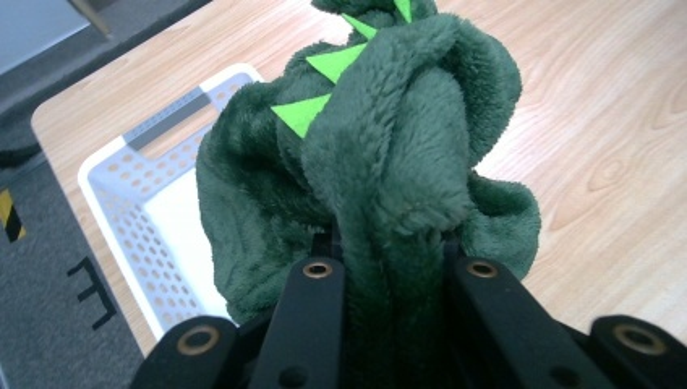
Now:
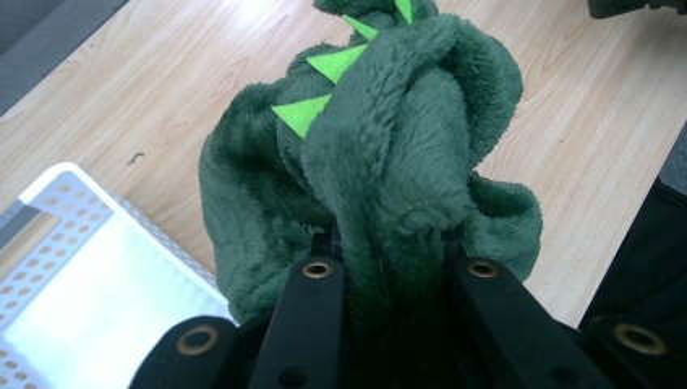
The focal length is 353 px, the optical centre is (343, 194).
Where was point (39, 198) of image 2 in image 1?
[215, 90]
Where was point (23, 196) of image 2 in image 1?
[204, 85]
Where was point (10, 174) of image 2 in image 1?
[169, 75]
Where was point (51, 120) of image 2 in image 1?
[210, 37]
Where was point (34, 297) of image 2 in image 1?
[173, 181]
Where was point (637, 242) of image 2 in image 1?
out of view
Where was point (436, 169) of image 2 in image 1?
moved
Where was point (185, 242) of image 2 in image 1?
hidden
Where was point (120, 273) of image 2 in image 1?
hidden
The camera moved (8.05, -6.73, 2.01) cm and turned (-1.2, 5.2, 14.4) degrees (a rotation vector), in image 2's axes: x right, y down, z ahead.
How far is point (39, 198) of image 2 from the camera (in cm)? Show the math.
Match in image 1: (215, 90)
Lens distortion: small
Corrected for the turn = (215, 90) rotated by (1.2, -5.2, -14.4) degrees = (153, 118)
Parallax in x = 153 − 39 = 114 px
Pixels from centre = 153 − 343 = -190 px
Depth = (focal length × move right − pixels from centre × move ahead) ÷ parallax = (353 × 8.05 − (-190) × 2.01) ÷ 114 = (2841.65 − (-381.9)) ÷ 114 = 3223.55 ÷ 114 = 28.3 cm
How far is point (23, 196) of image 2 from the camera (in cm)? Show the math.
Match in image 1: (204, 85)
Lens distortion: small
Corrected for the turn = (204, 85) rotated by (1.2, -5.2, -14.4) degrees = (140, 116)
Parallax in x = 140 − 23 = 117 px
Pixels from centre = 140 − 343 = -203 px
Depth = (focal length × move right − pixels from centre × move ahead) ÷ parallax = (353 × 8.05 − (-203) × 2.01) ÷ 117 = (2841.65 − (-408.03)) ÷ 117 = 3249.68 ÷ 117 = 27.8 cm
